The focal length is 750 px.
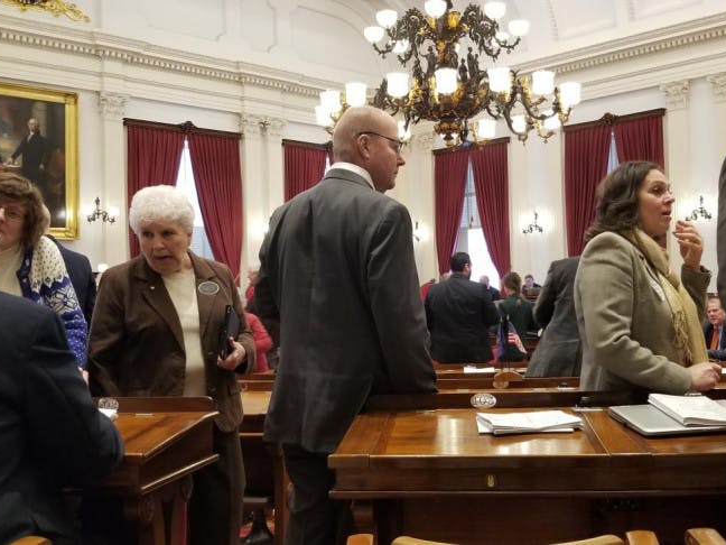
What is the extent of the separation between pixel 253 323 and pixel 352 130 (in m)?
2.85

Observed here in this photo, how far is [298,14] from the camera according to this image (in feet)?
46.0

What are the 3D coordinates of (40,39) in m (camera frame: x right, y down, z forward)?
(-4.67, -3.39, 11.32)

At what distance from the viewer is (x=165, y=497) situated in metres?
2.17

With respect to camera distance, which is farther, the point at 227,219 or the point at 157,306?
the point at 227,219

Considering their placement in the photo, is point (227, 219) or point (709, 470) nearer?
point (709, 470)

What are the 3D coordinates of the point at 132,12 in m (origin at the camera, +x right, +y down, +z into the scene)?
(-3.65, -4.13, 12.26)

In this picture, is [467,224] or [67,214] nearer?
[67,214]

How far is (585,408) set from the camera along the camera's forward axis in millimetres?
2214

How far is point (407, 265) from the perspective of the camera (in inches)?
85.2

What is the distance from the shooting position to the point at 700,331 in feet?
8.09

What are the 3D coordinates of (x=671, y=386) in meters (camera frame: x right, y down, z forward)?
(0.91, 0.34, 2.15)

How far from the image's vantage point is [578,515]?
70.8 inches

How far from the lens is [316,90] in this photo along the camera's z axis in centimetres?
1382

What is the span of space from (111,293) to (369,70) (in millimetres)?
12823

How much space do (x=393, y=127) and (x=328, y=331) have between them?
742 millimetres

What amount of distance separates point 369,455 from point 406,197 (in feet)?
43.0

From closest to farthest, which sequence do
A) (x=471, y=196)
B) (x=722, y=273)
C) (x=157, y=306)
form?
(x=722, y=273) < (x=157, y=306) < (x=471, y=196)

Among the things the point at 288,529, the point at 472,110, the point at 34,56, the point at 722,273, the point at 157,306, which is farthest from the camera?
the point at 34,56

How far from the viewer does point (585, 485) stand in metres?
1.62

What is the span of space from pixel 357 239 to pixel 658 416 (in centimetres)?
97

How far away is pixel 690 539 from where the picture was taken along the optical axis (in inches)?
53.9

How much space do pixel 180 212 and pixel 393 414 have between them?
1.13 metres
